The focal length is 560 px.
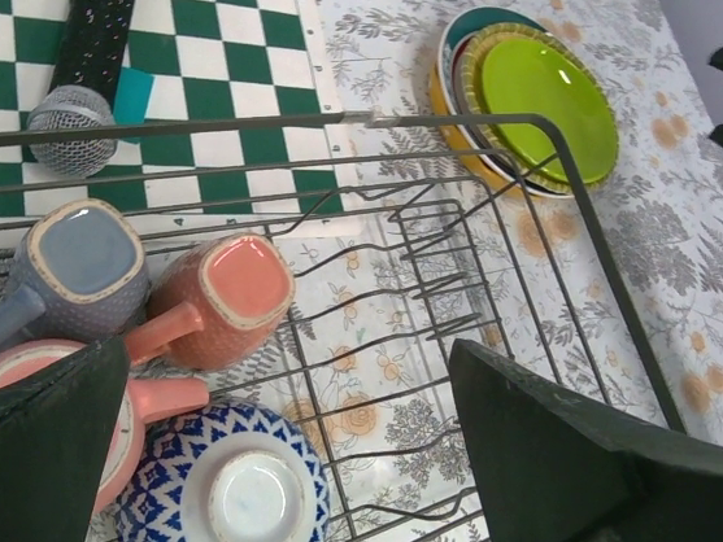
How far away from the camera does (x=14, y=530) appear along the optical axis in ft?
0.272

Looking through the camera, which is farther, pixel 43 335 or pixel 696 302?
pixel 696 302

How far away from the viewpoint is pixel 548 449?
0.095m

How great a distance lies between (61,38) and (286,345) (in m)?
0.261

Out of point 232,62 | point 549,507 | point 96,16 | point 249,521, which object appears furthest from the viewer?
point 232,62

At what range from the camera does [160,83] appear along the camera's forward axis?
388mm

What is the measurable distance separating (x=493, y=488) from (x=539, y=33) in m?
0.543

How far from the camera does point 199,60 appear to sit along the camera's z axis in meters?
0.411

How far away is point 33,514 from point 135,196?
29.2 centimetres

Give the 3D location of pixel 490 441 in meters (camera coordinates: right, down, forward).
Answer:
(0.027, 0.036, 0.122)

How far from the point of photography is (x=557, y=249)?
0.538m

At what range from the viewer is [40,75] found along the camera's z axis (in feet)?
1.133

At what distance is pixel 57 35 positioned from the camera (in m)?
0.360

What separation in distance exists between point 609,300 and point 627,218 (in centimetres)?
10.5

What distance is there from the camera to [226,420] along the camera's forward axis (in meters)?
0.276

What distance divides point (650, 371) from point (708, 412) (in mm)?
254

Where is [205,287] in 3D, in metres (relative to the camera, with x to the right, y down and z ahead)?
(-0.070, 0.007, 0.242)

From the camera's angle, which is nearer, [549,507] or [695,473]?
[695,473]

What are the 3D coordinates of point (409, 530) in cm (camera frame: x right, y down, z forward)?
(3.1, 17.5, 37.6)

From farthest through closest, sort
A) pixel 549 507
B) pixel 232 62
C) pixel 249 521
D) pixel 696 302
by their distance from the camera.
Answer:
pixel 696 302
pixel 232 62
pixel 249 521
pixel 549 507

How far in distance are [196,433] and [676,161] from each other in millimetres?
642

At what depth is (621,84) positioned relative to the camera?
26.94 inches

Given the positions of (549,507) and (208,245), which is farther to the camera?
(208,245)
